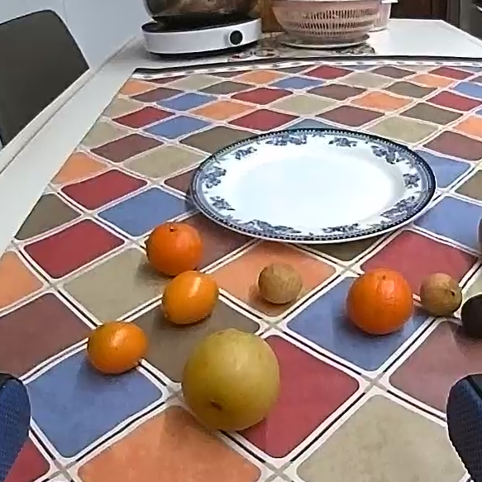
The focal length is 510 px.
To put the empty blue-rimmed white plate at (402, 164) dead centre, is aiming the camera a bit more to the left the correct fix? no
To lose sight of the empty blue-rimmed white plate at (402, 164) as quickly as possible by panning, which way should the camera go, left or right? left
